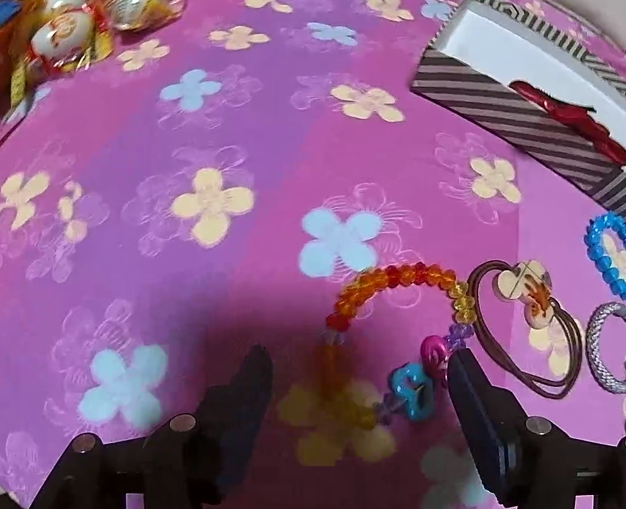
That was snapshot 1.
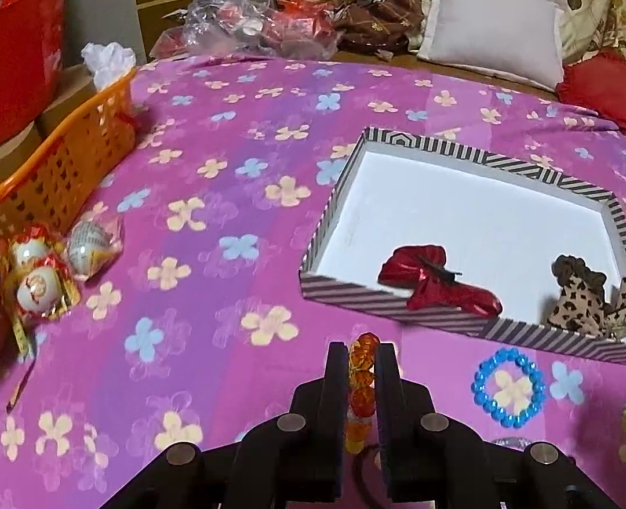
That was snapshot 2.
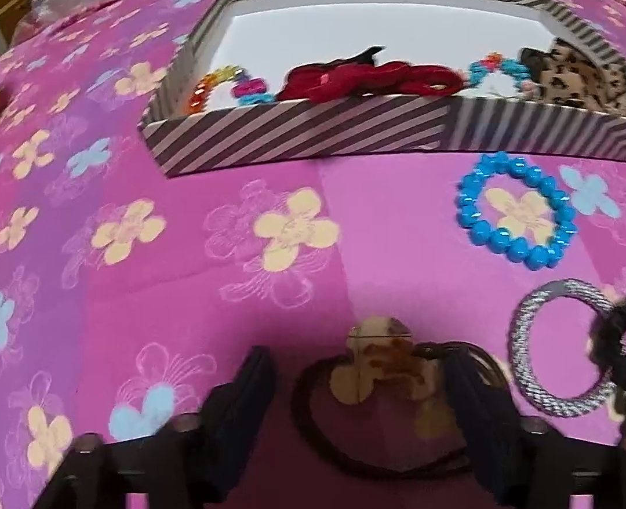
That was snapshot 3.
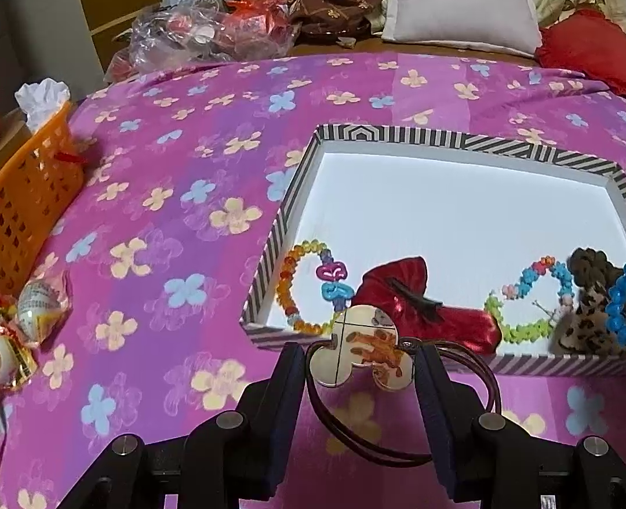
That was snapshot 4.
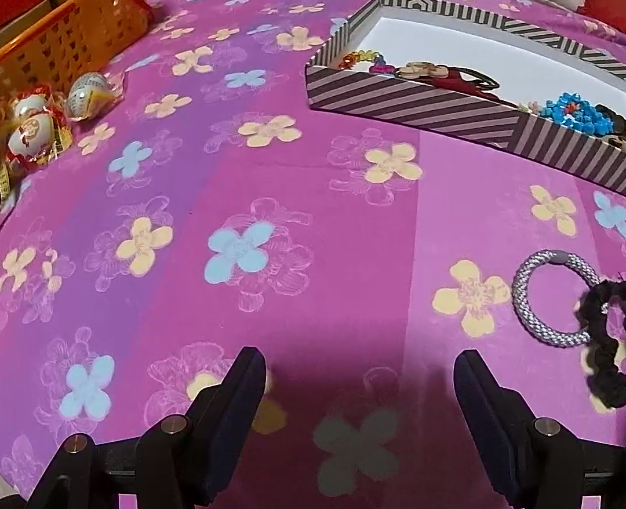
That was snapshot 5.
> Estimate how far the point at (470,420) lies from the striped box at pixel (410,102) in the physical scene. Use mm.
197 mm.
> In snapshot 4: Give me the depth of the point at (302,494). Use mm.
175 mm.
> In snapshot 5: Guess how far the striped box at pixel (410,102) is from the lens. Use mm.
215 mm.
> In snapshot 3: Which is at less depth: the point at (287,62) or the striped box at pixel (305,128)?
The striped box at pixel (305,128).
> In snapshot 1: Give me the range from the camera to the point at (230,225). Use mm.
157 mm.
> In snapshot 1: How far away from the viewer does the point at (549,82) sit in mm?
262 mm.
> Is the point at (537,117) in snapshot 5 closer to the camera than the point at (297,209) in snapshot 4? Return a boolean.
True
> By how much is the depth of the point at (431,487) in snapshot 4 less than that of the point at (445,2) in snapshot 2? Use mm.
579 mm.
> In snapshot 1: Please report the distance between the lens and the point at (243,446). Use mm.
80 mm.
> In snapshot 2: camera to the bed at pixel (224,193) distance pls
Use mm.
381 mm.
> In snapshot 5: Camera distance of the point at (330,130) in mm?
237 mm.
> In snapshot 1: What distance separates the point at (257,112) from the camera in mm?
191 mm.
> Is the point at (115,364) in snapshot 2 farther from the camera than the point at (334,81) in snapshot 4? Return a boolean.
False
